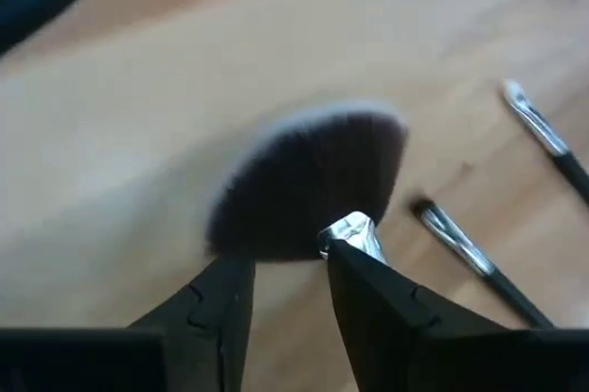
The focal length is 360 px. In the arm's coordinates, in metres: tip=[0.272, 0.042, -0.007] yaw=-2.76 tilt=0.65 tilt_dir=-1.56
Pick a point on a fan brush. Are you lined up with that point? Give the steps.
Fan brush: pixel (308, 196)
Spot straight below the gripper: (280, 260)
Offset right in the image ≈ 0.011 m
Offset up in the image ≈ 0.022 m
Image right, in the arm's axes = (cos(yaw), sin(yaw)) = (cos(-2.76), sin(-2.76)) = (-0.928, -0.372)
Image up, in the arm's axes = (-sin(yaw), cos(yaw)) = (0.372, -0.928)
Move = offset right × image right + offset up × image up = 0.011 × (-0.928, -0.372) + 0.022 × (0.372, -0.928) = (-0.002, -0.025) m
Goal = tip + move = (0.272, 0.042) + (-0.002, -0.025) = (0.270, 0.017) m
Distance to move = √((-0.002)² + (-0.025)²) = 0.025 m
Lined up (within 0.02 m)? 0.025 ≥ 0.02, so no
